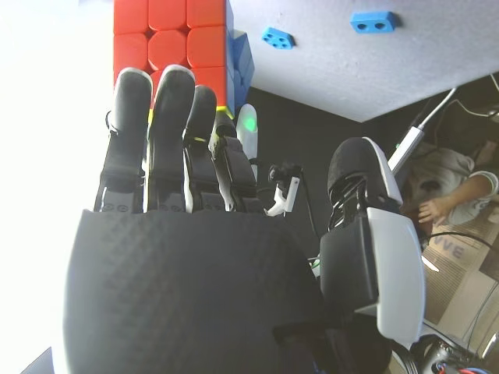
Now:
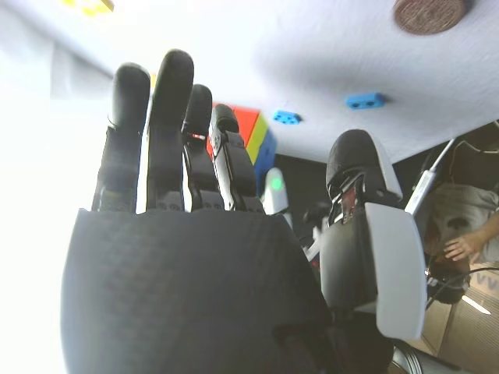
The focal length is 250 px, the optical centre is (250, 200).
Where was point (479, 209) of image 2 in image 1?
[453, 174]
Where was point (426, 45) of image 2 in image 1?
out of view
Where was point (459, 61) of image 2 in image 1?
out of view
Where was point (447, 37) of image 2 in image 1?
out of view
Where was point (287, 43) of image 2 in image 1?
out of view
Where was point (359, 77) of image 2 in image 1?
out of view
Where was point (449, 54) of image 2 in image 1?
out of view
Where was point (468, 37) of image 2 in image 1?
out of view
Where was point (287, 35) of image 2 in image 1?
out of view
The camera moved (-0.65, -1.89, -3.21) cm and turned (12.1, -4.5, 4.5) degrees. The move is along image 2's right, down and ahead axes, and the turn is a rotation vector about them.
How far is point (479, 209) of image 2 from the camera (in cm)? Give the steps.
In image 1: (453, 174)
Lens distortion: too large to triangulate
Depth by eye ≈ 156.2 cm
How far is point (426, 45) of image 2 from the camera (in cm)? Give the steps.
In image 1: out of view, so can't triangulate
Depth by eye ≈ 19.5 cm
